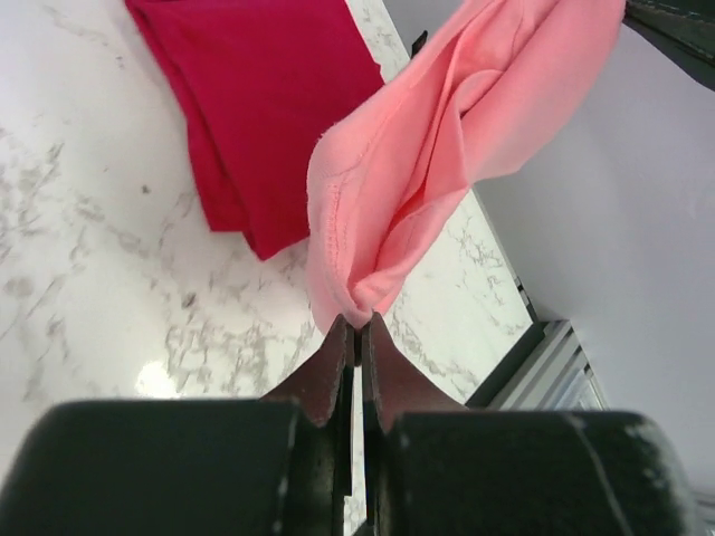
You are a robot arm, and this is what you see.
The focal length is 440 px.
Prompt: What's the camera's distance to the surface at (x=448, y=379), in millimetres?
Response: The camera is 448mm from the surface at (x=448, y=379).

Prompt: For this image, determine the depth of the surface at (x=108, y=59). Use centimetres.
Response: Looks like 30.6cm.

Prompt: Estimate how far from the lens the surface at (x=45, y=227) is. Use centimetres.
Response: 26.6cm from the camera.

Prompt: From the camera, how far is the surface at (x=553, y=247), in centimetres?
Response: That's 56.4cm.

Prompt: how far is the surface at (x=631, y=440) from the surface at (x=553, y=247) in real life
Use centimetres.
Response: 57.9cm

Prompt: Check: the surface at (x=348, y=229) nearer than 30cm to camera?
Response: yes

